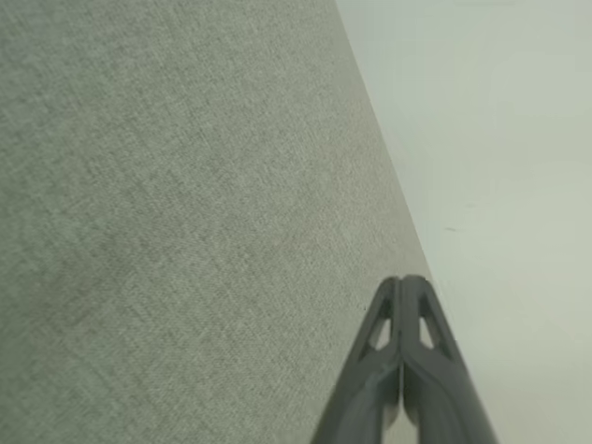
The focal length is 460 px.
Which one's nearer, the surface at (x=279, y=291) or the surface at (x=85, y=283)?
The surface at (x=85, y=283).
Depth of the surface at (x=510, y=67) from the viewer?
52.8 centimeters.
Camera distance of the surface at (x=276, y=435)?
21.5 centimeters.
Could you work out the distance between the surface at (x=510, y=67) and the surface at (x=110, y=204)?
51.1 centimeters.
